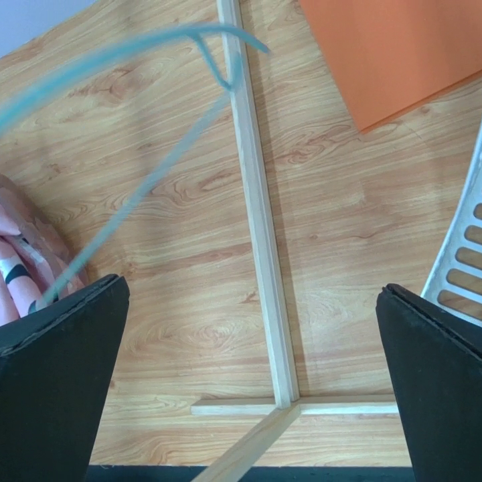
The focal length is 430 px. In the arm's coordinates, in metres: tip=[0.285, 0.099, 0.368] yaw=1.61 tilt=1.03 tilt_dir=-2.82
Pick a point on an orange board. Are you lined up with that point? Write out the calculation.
Orange board: pixel (406, 47)
Where the gripper would land, going straight down: (391, 278)
Offset right in the image ≈ 0.029 m
Offset up in the image ≈ 0.245 m
Image right, in the arm's axes = (cos(yaw), sin(yaw)) = (cos(1.61), sin(1.61)) = (-0.039, 0.999)
Image up, in the arm's axes = (-sin(yaw), cos(yaw)) = (-0.999, -0.039)
Move = offset right · image right + offset up · image up = 0.029 · (-0.039, 0.999) + 0.245 · (-0.999, -0.039) = (-0.246, 0.019) m
Goal = tip + move = (0.285, 0.099) + (-0.246, 0.019) = (0.039, 0.118) m
Distance to move = √((-0.246)² + 0.019²) = 0.247 m
Lined up (within 0.02 m)? 0.247 ≥ 0.02, so no
